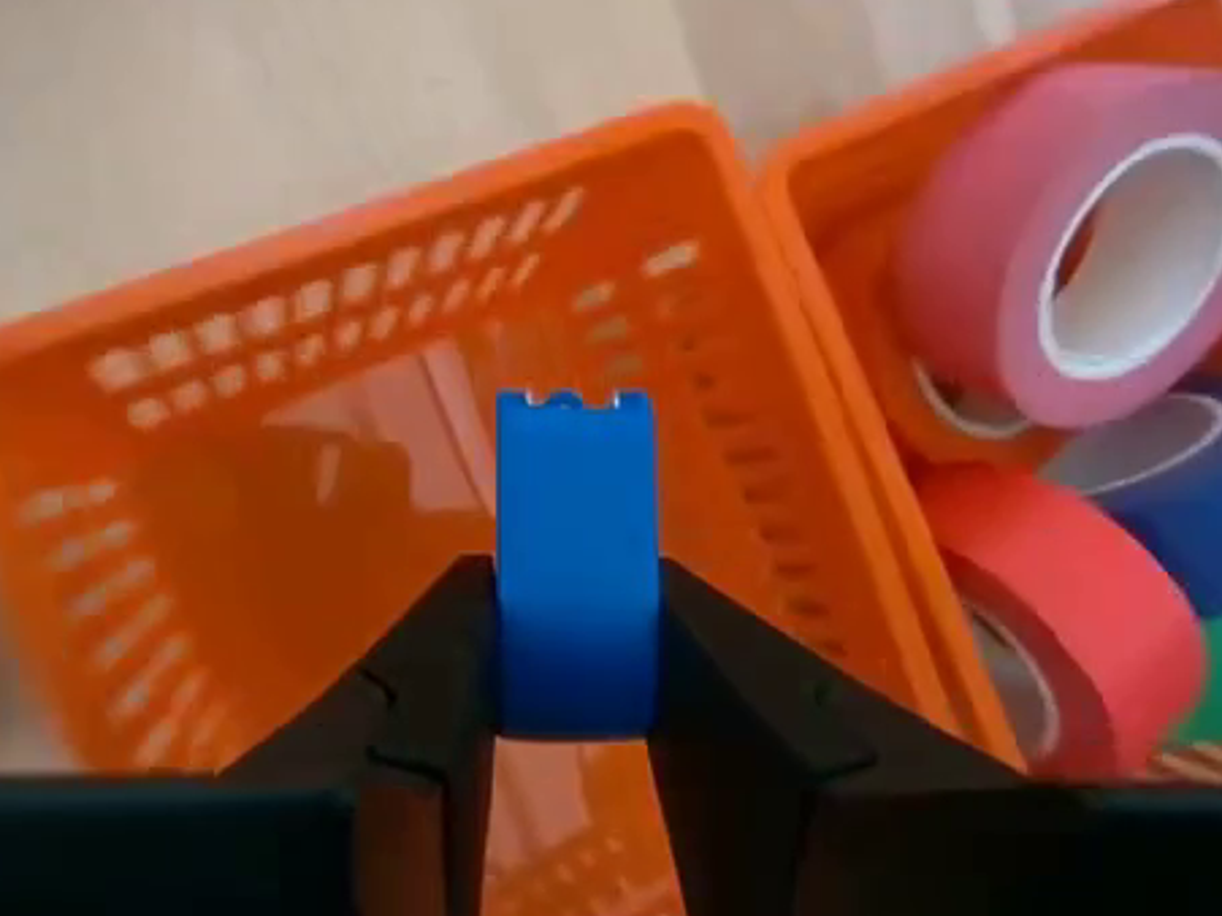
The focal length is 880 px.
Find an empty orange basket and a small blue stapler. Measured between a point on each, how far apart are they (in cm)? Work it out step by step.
Empty orange basket: pixel (201, 413), depth ≈ 15.5 cm
Small blue stapler: pixel (575, 510), depth ≈ 9.4 cm
Gap across the image ≈ 6.2 cm
Depth gap = 15.5 - 9.4 = 6.1 cm
Total distance = sqrt(gap across the image^2 + depth gap^2) = sqrt(6.2^2 + 6.1^2) = 8.7 cm
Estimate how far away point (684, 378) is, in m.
0.16
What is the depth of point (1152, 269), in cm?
16.6
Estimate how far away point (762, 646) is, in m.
0.08
